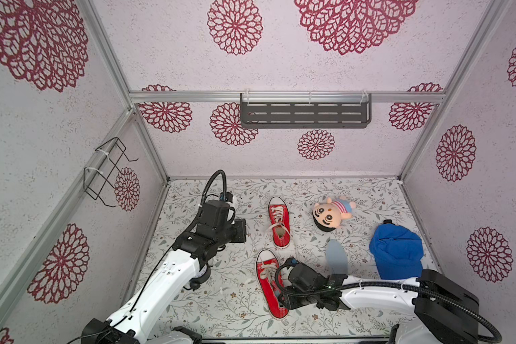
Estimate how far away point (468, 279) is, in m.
0.864
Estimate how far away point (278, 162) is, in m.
1.219
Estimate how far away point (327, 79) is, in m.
0.917
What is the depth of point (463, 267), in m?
0.902
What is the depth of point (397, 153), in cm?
118.1
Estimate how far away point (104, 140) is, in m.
0.829
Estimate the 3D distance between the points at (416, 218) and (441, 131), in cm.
38.4
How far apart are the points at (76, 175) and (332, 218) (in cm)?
84.7
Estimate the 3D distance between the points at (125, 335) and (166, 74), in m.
0.846
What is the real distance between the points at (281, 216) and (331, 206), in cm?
20.6
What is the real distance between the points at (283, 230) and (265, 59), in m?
0.614
